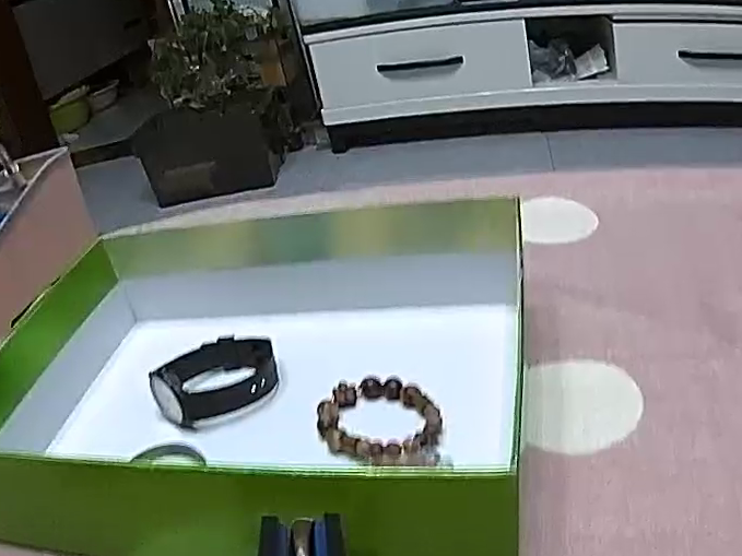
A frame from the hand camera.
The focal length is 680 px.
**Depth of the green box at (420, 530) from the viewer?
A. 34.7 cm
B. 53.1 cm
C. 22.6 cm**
C

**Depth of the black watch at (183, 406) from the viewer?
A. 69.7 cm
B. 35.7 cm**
B

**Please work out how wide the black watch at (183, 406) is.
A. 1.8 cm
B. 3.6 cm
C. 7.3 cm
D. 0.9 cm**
C

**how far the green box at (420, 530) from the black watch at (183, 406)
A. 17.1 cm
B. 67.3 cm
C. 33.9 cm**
A

